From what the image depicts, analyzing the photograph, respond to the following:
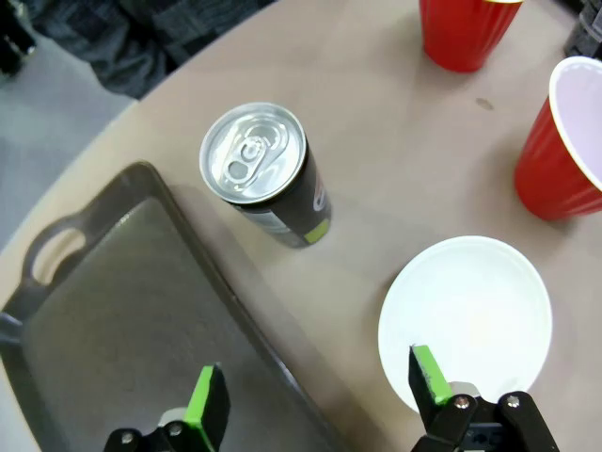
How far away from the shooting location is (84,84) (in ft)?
4.61

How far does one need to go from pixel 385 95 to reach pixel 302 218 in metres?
0.15

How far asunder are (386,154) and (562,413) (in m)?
0.28

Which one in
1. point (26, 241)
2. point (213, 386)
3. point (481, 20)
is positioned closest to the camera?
point (213, 386)

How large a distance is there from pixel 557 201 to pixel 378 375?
180 mm

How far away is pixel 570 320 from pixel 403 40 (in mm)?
300

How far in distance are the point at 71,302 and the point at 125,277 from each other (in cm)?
6.1

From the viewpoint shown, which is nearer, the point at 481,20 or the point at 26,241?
the point at 481,20

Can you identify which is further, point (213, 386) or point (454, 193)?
point (454, 193)

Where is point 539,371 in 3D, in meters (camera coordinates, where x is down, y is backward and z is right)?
(0.114, -0.215, 0.204)

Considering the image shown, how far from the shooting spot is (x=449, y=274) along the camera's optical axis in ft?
0.73

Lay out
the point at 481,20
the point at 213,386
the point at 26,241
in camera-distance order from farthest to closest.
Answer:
1. the point at 26,241
2. the point at 481,20
3. the point at 213,386

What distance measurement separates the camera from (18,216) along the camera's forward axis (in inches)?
50.42

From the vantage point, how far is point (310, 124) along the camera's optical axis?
266 millimetres

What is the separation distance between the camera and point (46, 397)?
23.2 cm

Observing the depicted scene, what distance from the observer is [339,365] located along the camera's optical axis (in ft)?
0.75

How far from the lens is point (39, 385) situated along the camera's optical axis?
23.4cm

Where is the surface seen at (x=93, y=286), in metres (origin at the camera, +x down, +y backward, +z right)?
(0.043, -0.243, -0.163)

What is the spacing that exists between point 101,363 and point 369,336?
0.690ft

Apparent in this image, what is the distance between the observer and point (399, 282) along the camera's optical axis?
222mm

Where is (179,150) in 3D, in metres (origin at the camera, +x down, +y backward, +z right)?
(-0.069, -0.268, -0.095)

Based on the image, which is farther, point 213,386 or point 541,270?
point 541,270

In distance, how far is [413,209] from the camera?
0.25 metres
